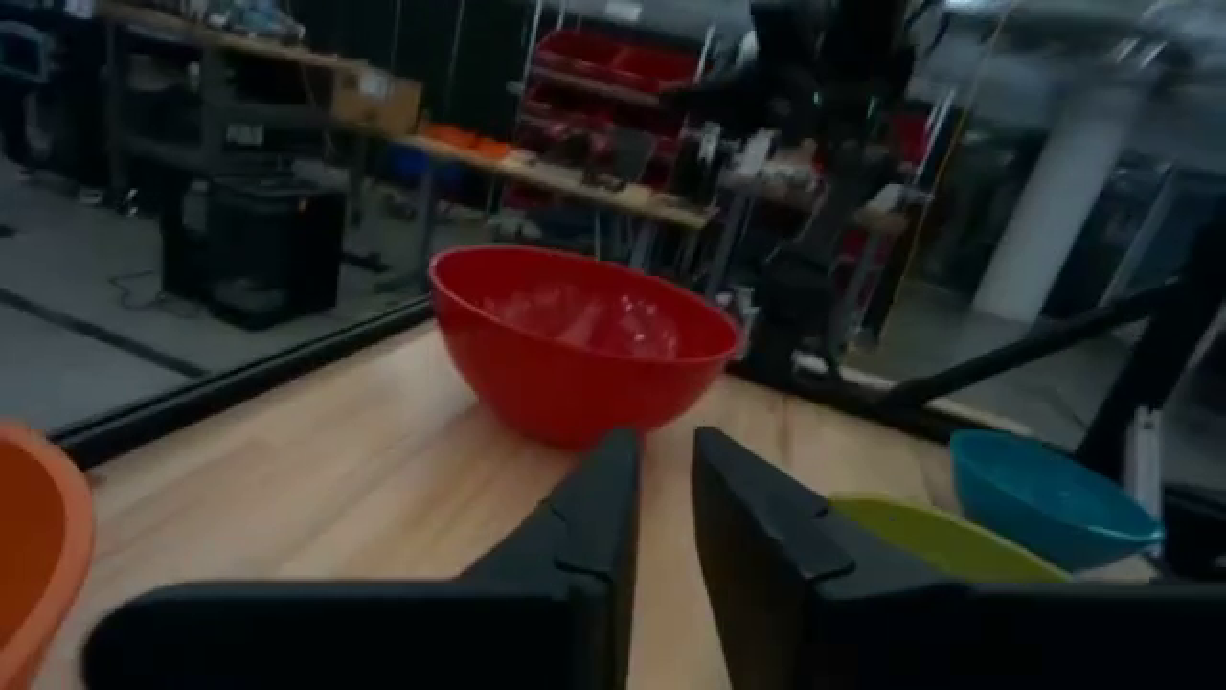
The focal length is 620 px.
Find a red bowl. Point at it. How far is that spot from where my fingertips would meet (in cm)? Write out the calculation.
Where the fingertips would meet: at (675, 460), depth ≈ 11.0 cm
Red bowl: at (581, 367), depth ≈ 40.7 cm
Ahead = object depth − fingertip depth = 40.7 − 11.0 = 29.7 cm
Right of the fingertips ≈ -3.4 cm
Down from the fingertips ≈ -0.9 cm
Straight-line distance = √(ahead² + right² + down²) = √(29.7² + (-3.4)² + (-0.9)²) = 29.9 cm
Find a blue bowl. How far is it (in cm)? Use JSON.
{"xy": [1031, 476], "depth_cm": 55.7}
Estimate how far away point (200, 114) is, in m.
3.288
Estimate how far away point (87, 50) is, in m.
3.225
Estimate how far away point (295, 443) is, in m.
0.414
